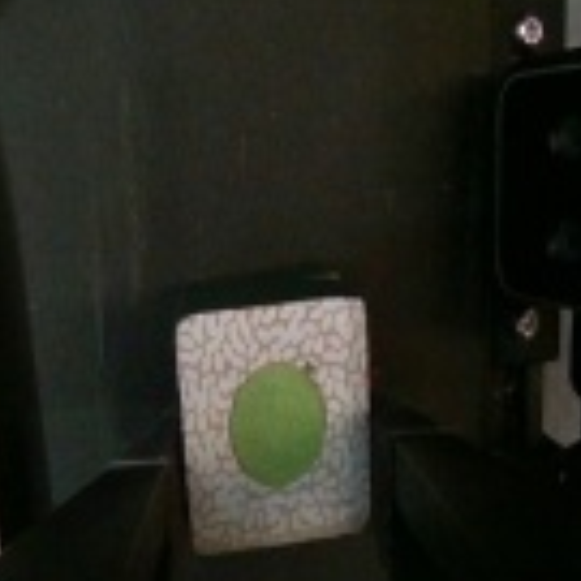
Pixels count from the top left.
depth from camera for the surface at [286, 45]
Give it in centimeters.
approx. 17.0 cm
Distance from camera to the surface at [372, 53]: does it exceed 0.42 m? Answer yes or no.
no
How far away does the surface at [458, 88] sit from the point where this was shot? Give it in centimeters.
approx. 18.1 cm
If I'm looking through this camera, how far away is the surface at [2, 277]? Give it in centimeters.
approx. 16.1 cm
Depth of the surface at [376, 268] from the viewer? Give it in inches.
approx. 7.2 in
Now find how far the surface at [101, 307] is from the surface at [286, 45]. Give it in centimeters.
approx. 6.7 cm
